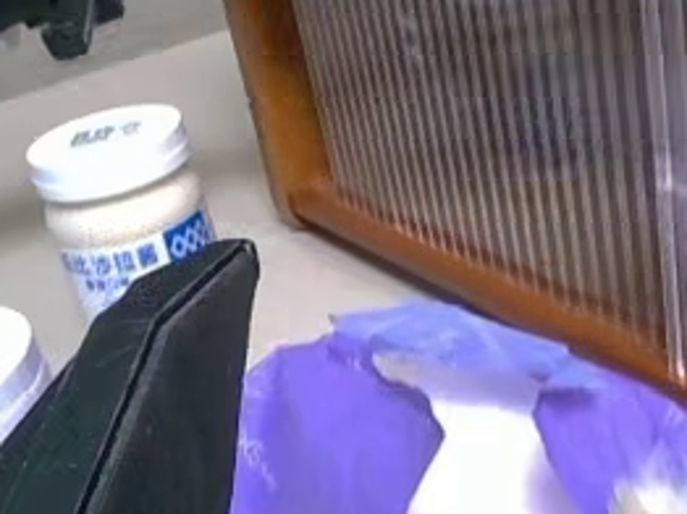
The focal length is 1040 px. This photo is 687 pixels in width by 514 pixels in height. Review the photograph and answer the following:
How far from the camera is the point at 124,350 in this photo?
8.5 centimetres

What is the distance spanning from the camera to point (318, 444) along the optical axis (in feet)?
0.698

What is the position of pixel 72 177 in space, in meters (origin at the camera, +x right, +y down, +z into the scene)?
(-0.087, -0.026, 0.336)

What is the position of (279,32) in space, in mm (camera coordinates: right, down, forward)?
(-25, -91, 416)

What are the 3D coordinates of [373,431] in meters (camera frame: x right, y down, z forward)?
(0.006, 0.033, 0.203)

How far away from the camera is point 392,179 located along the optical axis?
376 millimetres

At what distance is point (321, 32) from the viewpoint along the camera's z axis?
0.381 meters

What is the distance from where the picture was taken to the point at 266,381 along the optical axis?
0.253 meters

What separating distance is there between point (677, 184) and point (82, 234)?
0.625ft

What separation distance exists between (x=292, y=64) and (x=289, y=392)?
0.215 metres

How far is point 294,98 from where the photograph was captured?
42.9 centimetres

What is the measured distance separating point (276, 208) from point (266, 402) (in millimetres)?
218

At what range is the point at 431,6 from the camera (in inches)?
12.65

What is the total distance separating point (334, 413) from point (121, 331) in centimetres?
13.4

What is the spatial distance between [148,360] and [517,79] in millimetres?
232

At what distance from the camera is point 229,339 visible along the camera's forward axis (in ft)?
0.334

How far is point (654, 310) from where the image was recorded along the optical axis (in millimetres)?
283
